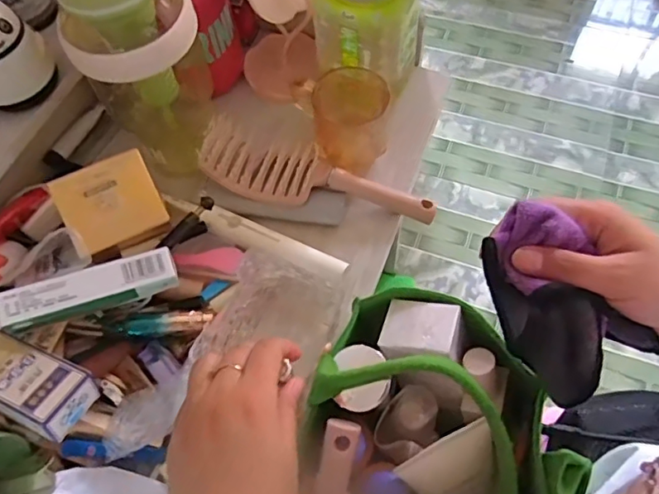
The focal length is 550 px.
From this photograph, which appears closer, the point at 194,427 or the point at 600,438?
the point at 194,427

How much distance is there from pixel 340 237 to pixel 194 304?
156 mm

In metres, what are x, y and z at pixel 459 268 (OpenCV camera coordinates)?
(0.277, 0.045, 1.183)

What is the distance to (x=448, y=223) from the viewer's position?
1242mm

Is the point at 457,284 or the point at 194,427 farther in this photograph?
the point at 457,284

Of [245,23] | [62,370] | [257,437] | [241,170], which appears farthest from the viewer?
[245,23]

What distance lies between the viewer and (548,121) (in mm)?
1359

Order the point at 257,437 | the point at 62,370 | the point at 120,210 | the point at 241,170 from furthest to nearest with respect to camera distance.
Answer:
the point at 241,170, the point at 120,210, the point at 62,370, the point at 257,437

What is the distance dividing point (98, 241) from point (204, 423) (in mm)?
240

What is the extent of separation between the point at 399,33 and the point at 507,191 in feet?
2.736

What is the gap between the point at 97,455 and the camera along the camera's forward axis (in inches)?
16.92

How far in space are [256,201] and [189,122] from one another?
0.132m

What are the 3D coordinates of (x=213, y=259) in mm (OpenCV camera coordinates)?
(-108, 11, 512)

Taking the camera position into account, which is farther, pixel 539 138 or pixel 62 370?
pixel 539 138

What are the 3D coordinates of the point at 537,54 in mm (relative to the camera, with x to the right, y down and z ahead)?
(563, -522, 1464)

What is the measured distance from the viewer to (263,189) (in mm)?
543

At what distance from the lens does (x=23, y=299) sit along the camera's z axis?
0.415 m

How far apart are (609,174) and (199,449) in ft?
4.112

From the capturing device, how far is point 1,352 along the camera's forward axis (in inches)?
16.71

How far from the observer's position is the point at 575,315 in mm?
326

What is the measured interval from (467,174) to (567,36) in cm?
54.6

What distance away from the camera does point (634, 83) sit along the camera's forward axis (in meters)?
1.436

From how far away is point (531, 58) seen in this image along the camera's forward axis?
145.8cm
